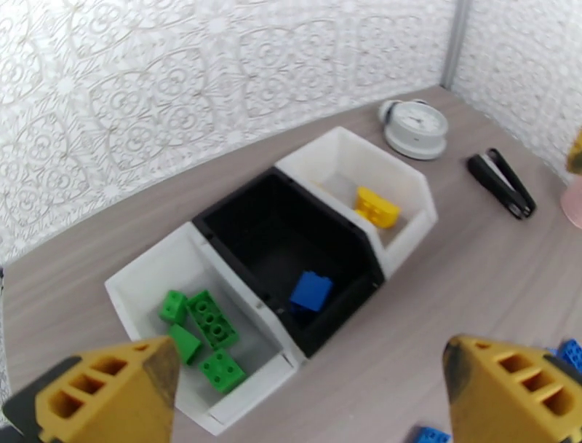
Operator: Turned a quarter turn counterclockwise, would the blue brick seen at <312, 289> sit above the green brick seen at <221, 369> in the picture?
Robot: yes
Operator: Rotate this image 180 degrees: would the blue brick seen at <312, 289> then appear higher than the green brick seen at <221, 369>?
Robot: no
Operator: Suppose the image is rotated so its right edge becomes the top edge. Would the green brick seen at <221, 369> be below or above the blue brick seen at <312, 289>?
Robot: below
